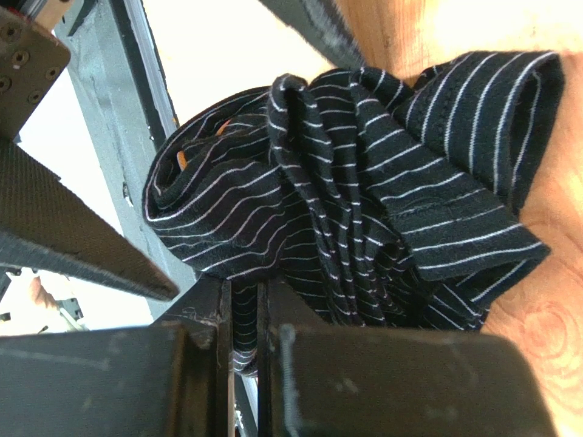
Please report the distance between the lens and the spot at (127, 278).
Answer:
11.2 centimeters
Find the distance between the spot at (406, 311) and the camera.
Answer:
12.0 centimeters
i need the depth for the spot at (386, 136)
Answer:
9.9 centimeters
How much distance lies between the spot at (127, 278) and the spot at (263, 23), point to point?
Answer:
10.4 centimeters
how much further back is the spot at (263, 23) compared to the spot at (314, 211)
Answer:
3.6 centimeters
